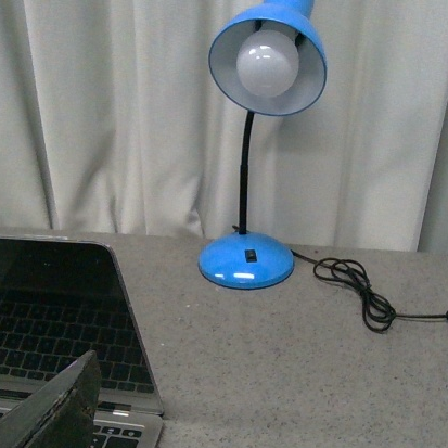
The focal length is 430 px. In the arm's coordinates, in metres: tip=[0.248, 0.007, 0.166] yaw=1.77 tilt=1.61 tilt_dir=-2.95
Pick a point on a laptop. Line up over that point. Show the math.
Laptop: pixel (5, 327)
Spot straight below the gripper: below the picture
Offset right in the picture ≈ -0.191 m
Offset up in the picture ≈ 0.197 m
Picture right, in the arm's axes = (cos(yaw), sin(yaw)) = (cos(1.77), sin(1.77)) = (-0.198, 0.980)
Picture up, in the arm's axes = (-sin(yaw), cos(yaw)) = (-0.980, -0.198)
Move = offset right × picture right + offset up × picture up = -0.191 × (-0.198, 0.980) + 0.197 × (-0.980, -0.198) = (-0.155, -0.226) m
Target = tip + move = (0.248, 0.007) + (-0.155, -0.226) = (0.093, -0.219) m
Length of the move = √((-0.155)² + (-0.226)²) = 0.274 m
Lined up before the move (within 0.02 m)? 0.274 ≥ 0.02, so no
